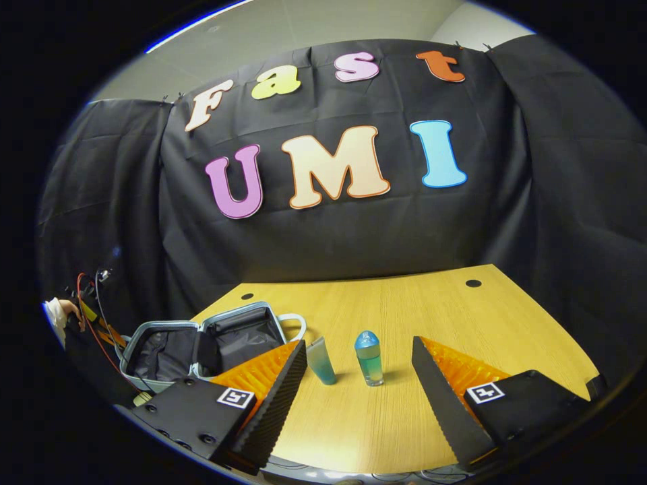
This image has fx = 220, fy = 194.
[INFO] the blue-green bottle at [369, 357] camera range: 0.284 metres.
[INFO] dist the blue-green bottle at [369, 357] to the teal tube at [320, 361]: 0.088 metres.
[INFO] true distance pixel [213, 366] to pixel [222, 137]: 1.011 metres.
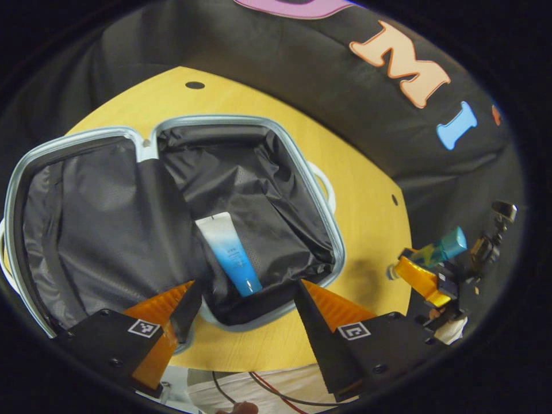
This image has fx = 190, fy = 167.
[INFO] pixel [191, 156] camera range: 0.260 metres.
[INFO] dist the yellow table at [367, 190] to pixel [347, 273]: 0.339 metres.
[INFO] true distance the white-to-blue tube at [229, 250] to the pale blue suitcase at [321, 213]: 0.159 metres.
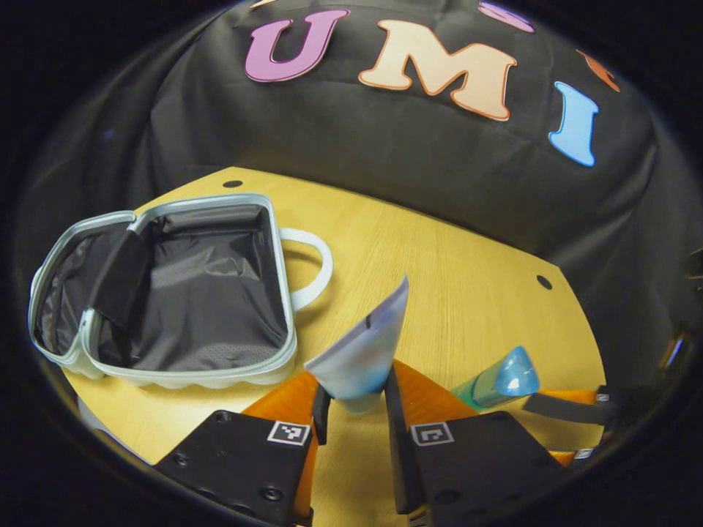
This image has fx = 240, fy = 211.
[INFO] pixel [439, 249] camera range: 0.474 metres.
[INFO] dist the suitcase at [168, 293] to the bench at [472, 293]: 0.477 metres.
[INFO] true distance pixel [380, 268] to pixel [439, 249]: 0.171 metres.
